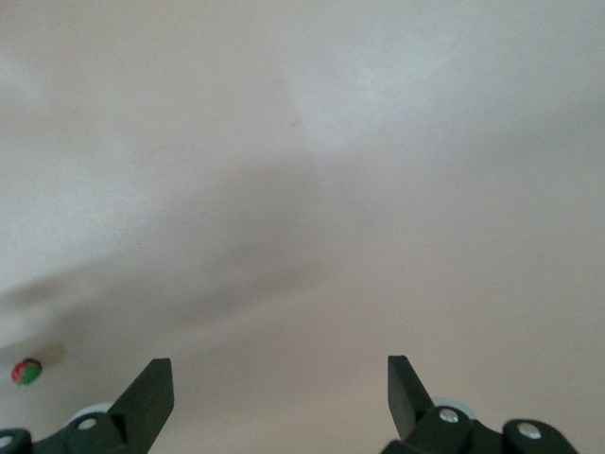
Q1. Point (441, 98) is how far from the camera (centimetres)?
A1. approximately 41.4 centimetres

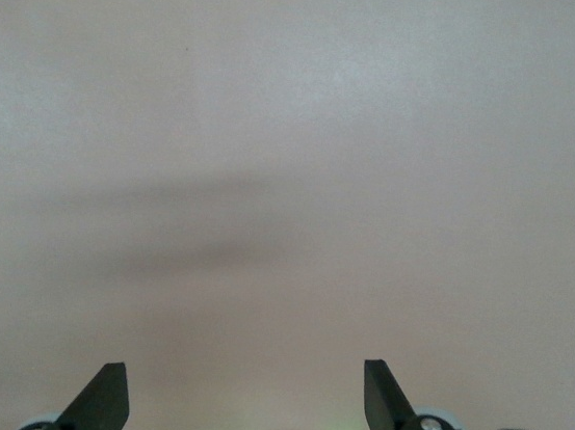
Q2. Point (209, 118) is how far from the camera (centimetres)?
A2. approximately 59.3 centimetres

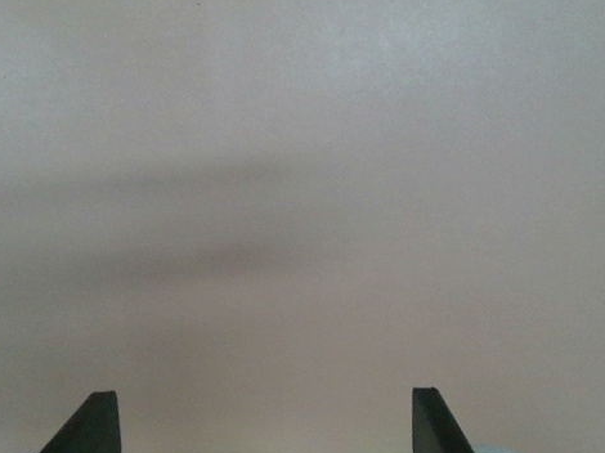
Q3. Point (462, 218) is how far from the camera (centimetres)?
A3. approximately 63.0 centimetres

